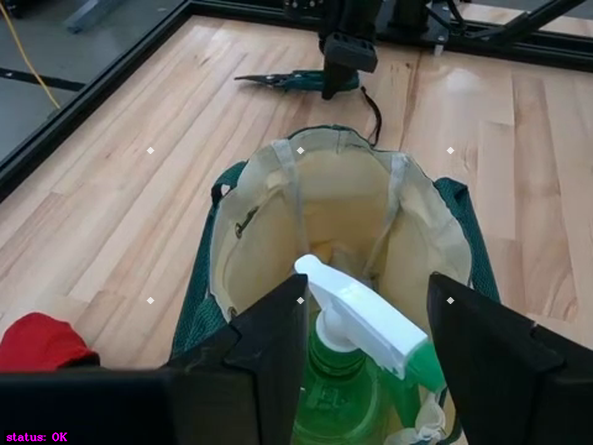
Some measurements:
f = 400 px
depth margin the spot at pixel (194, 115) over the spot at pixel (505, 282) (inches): 7
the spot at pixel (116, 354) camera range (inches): 13
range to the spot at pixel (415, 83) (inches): 22
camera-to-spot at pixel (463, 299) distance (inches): 3
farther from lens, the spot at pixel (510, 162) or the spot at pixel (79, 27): spot at pixel (79, 27)
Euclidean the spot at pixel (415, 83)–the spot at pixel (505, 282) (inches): 13
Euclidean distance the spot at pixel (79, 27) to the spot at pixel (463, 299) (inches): 117
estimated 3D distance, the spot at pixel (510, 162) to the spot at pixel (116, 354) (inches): 18
